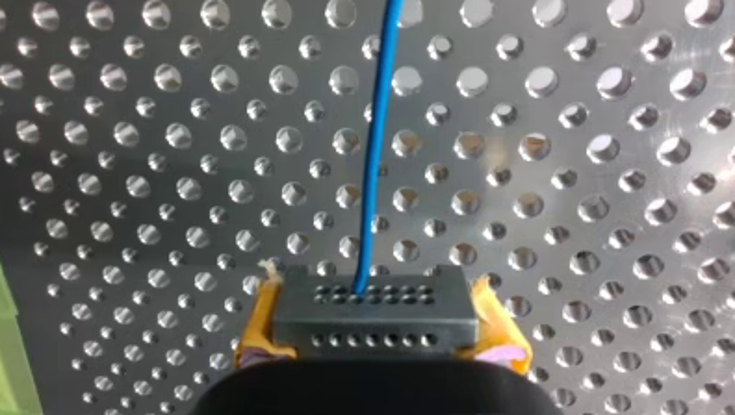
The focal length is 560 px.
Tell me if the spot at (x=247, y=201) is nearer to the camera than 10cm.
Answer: No.
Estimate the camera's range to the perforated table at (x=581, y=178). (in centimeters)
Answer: 17.8
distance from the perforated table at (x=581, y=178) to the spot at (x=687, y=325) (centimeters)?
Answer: 6.7
